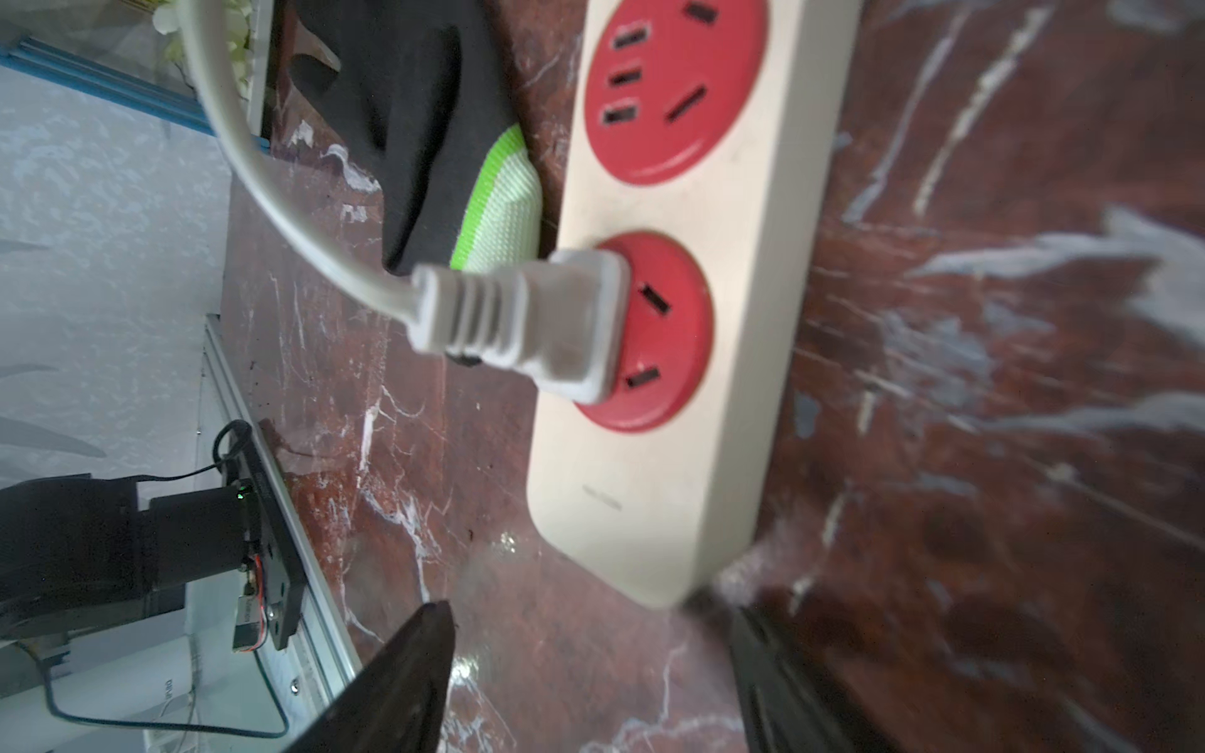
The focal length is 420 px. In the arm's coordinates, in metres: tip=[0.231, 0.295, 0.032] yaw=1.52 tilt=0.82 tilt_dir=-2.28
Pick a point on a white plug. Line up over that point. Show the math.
White plug: pixel (523, 319)
Going straight down, the gripper lands at: (650, 581)
Error right in the picture ~ 0.010 m, ignoring height (the point only appears left of the landing spot because of the viewpoint)
Error up in the picture ~ 0.060 m
Picture right, in the arm's axes = (cos(yaw), sin(yaw)) = (cos(1.52), sin(1.52)) = (0.051, 0.999)
Picture up, in the arm's axes = (-sin(yaw), cos(yaw)) = (-0.999, 0.051)
Move = error right * picture right + error up * picture up = 0.010 * (0.051, 0.999) + 0.060 * (-0.999, 0.051) = (-0.059, 0.013) m
Target = tip + move = (0.231, 0.295) + (-0.059, 0.013) = (0.172, 0.308) m
Distance to move = sqrt((-0.059)**2 + 0.013**2) = 0.060 m
Lined up to begin with (within 0.02 m)? 0.060 >= 0.02, so no
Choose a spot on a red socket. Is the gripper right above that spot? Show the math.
Red socket: pixel (681, 326)
Going straight down, the gripper lands at: (650, 581)
Error right in the picture ~ 0.025 m
Error up in the picture ~ 0.059 m
Picture right, in the arm's axes = (cos(yaw), sin(yaw)) = (cos(1.52), sin(1.52)) = (0.051, 0.999)
Picture up, in the arm's axes = (-sin(yaw), cos(yaw)) = (-0.999, 0.051)
Move = error right * picture right + error up * picture up = 0.025 * (0.051, 0.999) + 0.059 * (-0.999, 0.051) = (-0.058, 0.028) m
Target = tip + move = (0.231, 0.295) + (-0.058, 0.028) = (0.173, 0.323) m
Distance to move = sqrt((-0.058)**2 + 0.028**2) = 0.064 m
Lined up (within 0.02 m)? 0.064 >= 0.02, so no
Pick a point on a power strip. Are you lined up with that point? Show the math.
Power strip: pixel (652, 514)
Going straight down, the gripper lands at: (650, 581)
Error right in the picture ~ 0.019 m
Error up in the picture ~ 0.027 m
Picture right, in the arm's axes = (cos(yaw), sin(yaw)) = (cos(1.52), sin(1.52)) = (0.051, 0.999)
Picture up, in the arm's axes = (-sin(yaw), cos(yaw)) = (-0.999, 0.051)
Move = error right * picture right + error up * picture up = 0.019 * (0.051, 0.999) + 0.027 * (-0.999, 0.051) = (-0.026, 0.020) m
Target = tip + move = (0.231, 0.295) + (-0.026, 0.020) = (0.205, 0.315) m
Distance to move = sqrt((-0.026)**2 + 0.020**2) = 0.033 m
Lined up (within 0.02 m)? 0.033 >= 0.02, so no
